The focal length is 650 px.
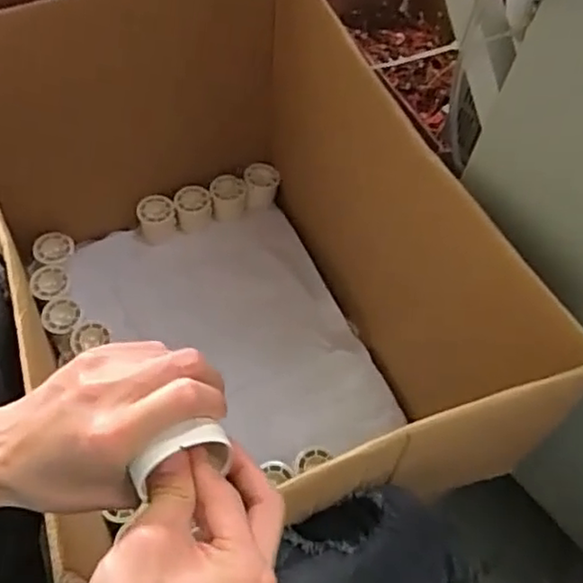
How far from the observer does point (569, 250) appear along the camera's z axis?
25.44 inches

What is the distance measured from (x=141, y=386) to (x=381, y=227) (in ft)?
1.582

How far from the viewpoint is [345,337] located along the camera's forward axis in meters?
0.906

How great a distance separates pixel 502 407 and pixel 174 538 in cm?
28.8

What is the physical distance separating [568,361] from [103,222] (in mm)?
675

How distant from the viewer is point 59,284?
2.871 ft

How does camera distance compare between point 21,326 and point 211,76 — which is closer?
point 21,326

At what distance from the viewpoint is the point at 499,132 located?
0.599 m

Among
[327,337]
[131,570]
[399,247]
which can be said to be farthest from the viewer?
[327,337]

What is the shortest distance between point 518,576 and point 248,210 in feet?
2.127

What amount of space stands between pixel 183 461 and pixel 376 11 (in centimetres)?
102.0

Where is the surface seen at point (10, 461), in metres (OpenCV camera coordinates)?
(-0.140, 0.085, 0.314)

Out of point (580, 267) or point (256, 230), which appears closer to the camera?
point (580, 267)

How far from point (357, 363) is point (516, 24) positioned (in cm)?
49.2

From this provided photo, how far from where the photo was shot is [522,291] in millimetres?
538

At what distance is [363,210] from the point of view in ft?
2.493

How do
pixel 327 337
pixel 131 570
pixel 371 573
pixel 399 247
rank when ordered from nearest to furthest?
pixel 131 570 < pixel 371 573 < pixel 399 247 < pixel 327 337

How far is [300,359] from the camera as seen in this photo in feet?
2.975

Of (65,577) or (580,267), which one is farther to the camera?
(580,267)

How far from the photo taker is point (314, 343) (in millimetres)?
908

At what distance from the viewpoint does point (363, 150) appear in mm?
710

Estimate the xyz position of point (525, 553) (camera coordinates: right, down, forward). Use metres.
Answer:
(0.302, 0.338, 0.836)

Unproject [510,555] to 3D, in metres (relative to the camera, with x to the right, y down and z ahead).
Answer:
(0.288, 0.348, 0.854)
